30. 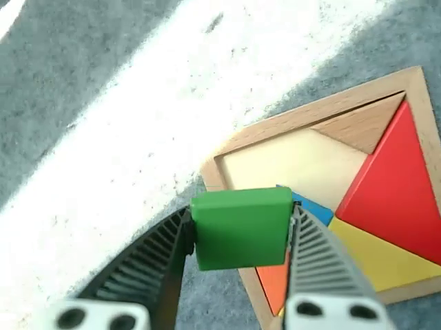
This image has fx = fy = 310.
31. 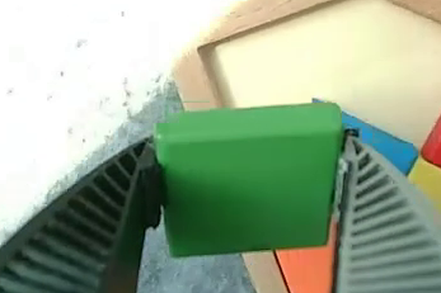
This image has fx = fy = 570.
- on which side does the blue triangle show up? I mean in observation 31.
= right
